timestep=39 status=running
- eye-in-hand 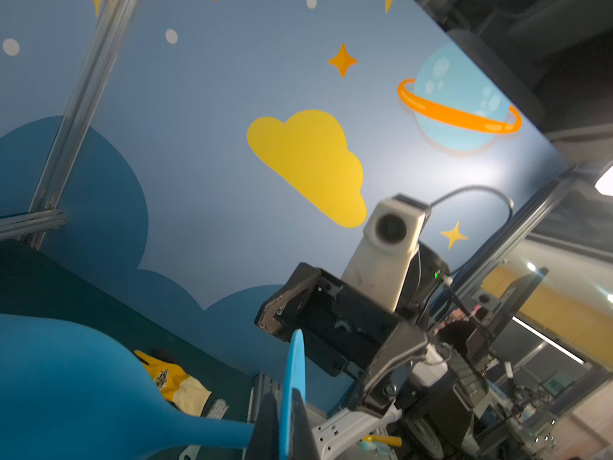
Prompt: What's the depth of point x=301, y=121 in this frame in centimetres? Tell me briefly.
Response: Looks like 63.4 cm.

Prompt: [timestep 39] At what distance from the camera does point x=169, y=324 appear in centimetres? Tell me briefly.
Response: The camera is 70.7 cm from point x=169, y=324.

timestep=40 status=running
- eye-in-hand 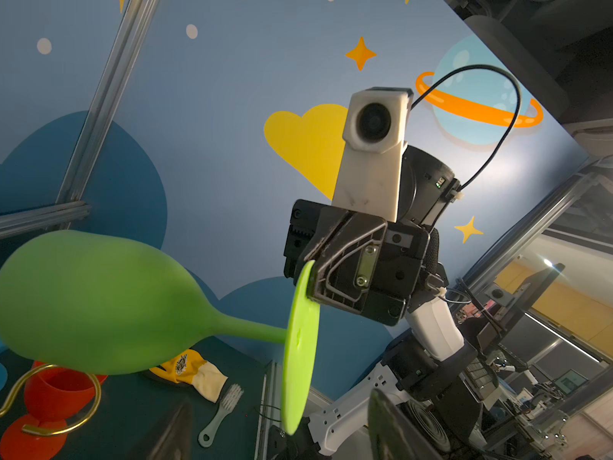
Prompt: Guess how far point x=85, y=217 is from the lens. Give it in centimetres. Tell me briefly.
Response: Looks like 66.6 cm.

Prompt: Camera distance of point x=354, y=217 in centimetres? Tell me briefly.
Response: 17.9 cm from the camera.

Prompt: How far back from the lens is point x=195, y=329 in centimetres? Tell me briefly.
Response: Somewhere near 13.1 cm.

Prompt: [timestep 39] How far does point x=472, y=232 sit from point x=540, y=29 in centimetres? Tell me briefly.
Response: The distance is about 239.7 cm.

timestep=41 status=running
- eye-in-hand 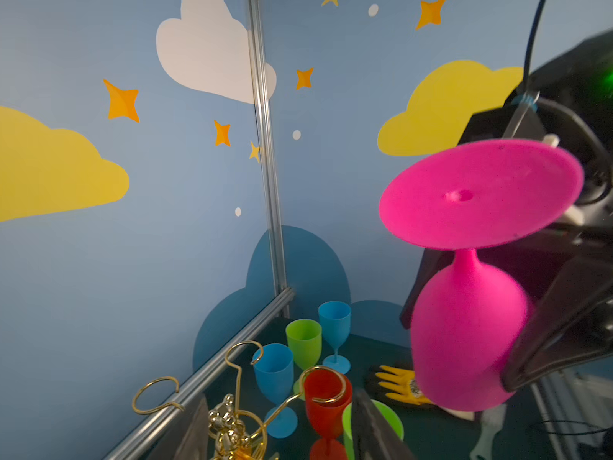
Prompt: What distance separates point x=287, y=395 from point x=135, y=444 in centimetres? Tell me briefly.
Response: I get 29.7 cm.

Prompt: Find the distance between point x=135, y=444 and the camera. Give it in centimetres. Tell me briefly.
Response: Maybe 41.6 cm.

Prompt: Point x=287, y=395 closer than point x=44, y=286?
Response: no

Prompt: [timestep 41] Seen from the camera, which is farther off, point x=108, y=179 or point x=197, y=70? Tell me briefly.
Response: Looks like point x=197, y=70.

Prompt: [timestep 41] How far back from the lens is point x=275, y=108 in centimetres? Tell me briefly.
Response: It's about 81.1 cm away.

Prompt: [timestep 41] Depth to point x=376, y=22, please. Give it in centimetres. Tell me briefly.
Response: 66.9 cm or so.

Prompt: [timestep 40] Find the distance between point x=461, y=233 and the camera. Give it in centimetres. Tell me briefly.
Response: About 75.0 cm.

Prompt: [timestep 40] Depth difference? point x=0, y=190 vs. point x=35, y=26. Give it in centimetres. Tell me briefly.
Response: 6.8 cm behind.

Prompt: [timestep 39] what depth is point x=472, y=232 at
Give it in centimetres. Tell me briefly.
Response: Roughly 74.3 cm from the viewpoint.

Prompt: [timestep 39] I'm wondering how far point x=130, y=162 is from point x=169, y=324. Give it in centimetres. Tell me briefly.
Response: approx 42.9 cm

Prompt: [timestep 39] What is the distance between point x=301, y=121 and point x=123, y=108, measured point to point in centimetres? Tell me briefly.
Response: Roughly 41.5 cm.

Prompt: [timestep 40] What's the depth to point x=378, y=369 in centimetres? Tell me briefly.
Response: The depth is 48.7 cm.

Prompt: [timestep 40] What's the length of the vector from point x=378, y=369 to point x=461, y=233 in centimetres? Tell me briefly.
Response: Around 44.7 cm, point to point.

